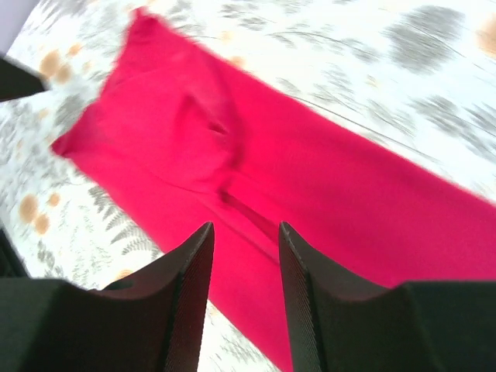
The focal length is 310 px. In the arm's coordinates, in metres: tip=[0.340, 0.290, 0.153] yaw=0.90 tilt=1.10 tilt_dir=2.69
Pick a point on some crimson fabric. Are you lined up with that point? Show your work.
Crimson fabric: at (190, 142)
Going straight down, the gripper lands at: (306, 236)
Gap right in the image ≈ -0.117 m
Gap up in the image ≈ 0.097 m
Image right, in the arm's axes = (cos(yaw), sin(yaw)) = (cos(0.90), sin(0.90)) = (0.622, 0.783)
Image up, in the arm's axes = (-sin(yaw), cos(yaw)) = (-0.783, 0.622)
Move = gap right × image right + gap up × image up = -0.117 × (0.622, 0.783) + 0.097 × (-0.783, 0.622) = (-0.149, -0.031) m
New position = tip + move = (0.340, 0.290) + (-0.149, -0.031) = (0.191, 0.259) m
Distance to move = √((-0.149)² + (-0.031)²) = 0.152 m
Lined up (within 0.02 m)? 0.152 ≥ 0.02, so no
